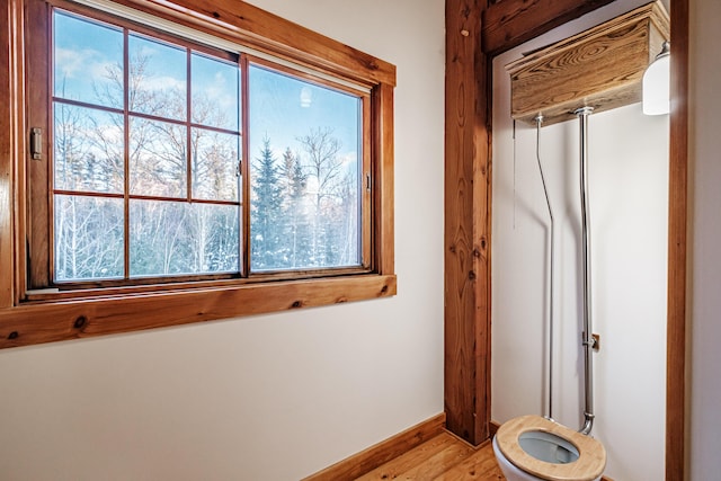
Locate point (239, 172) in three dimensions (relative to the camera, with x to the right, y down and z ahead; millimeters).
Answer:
(-505, -282, 1434)

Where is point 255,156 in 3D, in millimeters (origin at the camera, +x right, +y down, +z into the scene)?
(-457, -366, 1491)

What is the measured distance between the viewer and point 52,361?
105 centimetres

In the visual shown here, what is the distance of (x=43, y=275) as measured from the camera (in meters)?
1.09

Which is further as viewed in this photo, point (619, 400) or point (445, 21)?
point (445, 21)

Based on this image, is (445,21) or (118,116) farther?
(445,21)

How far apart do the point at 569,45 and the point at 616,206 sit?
2.37ft

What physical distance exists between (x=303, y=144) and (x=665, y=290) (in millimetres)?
1658

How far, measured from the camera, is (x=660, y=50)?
132 centimetres

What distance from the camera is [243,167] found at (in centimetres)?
144

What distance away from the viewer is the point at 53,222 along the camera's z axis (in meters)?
1.11

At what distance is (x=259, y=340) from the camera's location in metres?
1.42

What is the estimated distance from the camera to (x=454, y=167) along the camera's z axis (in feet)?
6.59

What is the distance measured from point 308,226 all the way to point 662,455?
1775 mm

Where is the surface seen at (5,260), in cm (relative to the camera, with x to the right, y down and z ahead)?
(-102, 6, 99)

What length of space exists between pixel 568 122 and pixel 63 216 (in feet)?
6.96

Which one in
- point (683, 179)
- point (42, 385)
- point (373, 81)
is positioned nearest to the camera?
point (683, 179)

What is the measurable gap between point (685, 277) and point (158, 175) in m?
1.57

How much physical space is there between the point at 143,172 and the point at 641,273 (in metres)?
2.02

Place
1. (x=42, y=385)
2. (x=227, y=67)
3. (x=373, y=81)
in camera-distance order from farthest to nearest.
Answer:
(x=373, y=81)
(x=227, y=67)
(x=42, y=385)

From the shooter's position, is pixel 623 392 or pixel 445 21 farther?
pixel 445 21

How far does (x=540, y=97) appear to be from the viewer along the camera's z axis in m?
1.56

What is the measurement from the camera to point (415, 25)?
1.93m
